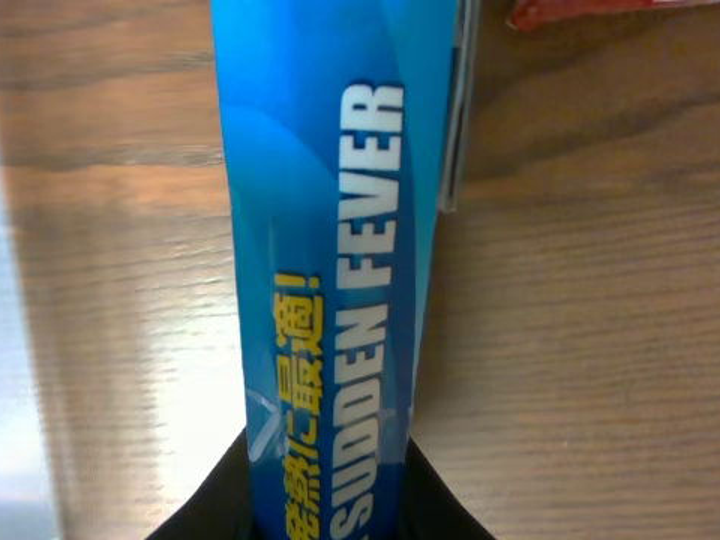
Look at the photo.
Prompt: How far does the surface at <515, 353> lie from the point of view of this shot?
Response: 16.6 centimetres, roughly.

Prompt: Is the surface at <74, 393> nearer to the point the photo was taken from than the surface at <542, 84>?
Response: no

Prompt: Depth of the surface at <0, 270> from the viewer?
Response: About 16.4 centimetres from the camera.

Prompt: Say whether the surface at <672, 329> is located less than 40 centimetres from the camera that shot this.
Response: yes

